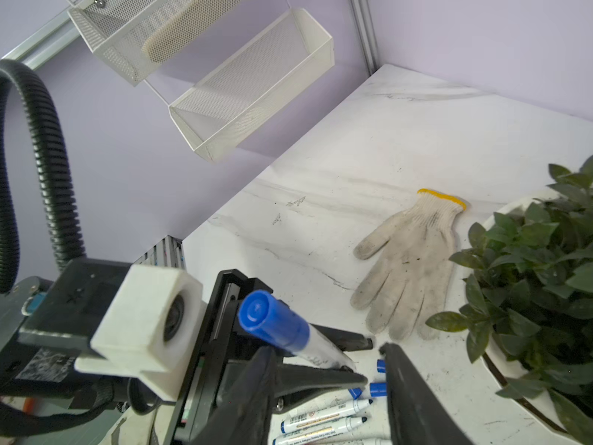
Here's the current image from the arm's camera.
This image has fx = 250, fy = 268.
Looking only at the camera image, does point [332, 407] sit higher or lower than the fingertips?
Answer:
lower
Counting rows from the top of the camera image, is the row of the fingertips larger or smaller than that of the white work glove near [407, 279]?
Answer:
larger
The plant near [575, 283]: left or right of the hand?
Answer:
right
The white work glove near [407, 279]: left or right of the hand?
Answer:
right
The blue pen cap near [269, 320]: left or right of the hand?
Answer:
left
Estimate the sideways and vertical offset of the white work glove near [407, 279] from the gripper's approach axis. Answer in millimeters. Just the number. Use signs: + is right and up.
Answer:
(120, -147)
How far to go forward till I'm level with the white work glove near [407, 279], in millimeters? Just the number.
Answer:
216
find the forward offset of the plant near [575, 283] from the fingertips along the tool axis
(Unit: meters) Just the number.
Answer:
0.027
